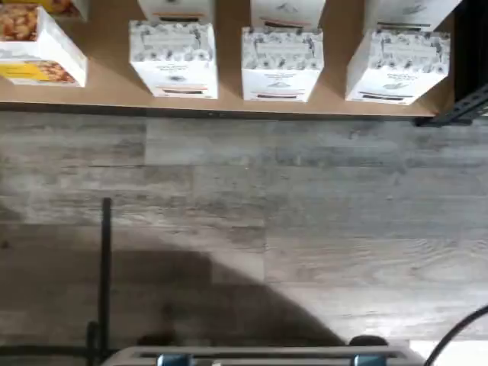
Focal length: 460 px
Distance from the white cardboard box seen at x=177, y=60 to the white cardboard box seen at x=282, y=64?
6.2 inches
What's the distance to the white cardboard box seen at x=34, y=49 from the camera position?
27.5 inches
